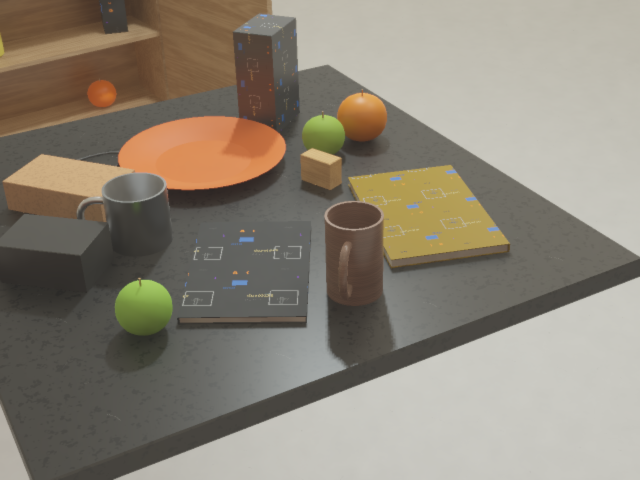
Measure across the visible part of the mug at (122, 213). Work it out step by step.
Physical span: about 10.9 cm
Edge pixels: (118, 176), (128, 255)
Apparent span = sqrt((128 - 118)^2 + (255 - 176)^2) = 80 px
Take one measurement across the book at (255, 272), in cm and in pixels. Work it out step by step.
Physical span: about 15.0 cm
Edge pixels: (188, 272), (308, 272)
Apparent span = 308 - 188 = 120 px
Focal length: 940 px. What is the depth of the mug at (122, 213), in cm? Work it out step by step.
Distance from the camera = focal length * physical span / apparent span = 940 * 10.9 / 80 = 128.1 cm
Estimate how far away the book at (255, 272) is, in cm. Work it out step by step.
Distance from the camera = focal length * physical span / apparent span = 940 * 15.0 / 120 = 117.5 cm
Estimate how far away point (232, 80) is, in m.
2.259
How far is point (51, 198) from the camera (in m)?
1.303
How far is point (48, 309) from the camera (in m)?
1.130
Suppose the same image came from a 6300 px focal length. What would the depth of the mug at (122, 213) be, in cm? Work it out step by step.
Distance from the camera = focal length * physical span / apparent span = 6300 * 10.9 / 80 = 858.4 cm
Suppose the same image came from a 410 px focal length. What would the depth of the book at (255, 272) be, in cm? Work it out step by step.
Distance from the camera = focal length * physical span / apparent span = 410 * 15.0 / 120 = 51.2 cm
